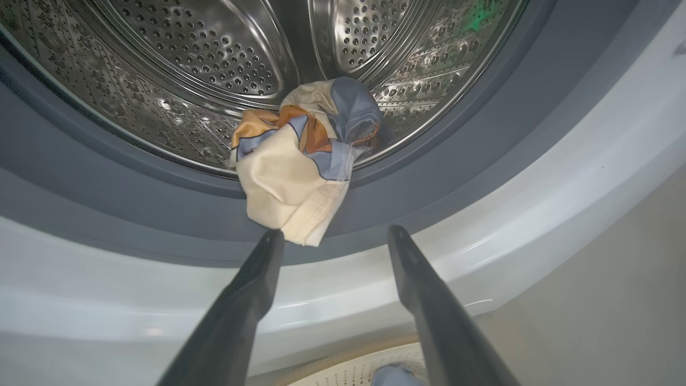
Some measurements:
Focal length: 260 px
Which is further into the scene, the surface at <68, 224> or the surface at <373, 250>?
The surface at <373, 250>.
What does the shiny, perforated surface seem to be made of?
It seems to be made of metal.
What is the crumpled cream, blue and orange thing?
It is a piece of cloth.
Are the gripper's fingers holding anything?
No, the gripper's fingers are apart and empty.
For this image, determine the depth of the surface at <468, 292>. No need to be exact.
About 29 cm.
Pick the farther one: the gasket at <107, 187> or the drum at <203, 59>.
The drum.
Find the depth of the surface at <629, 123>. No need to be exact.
About 16 cm.
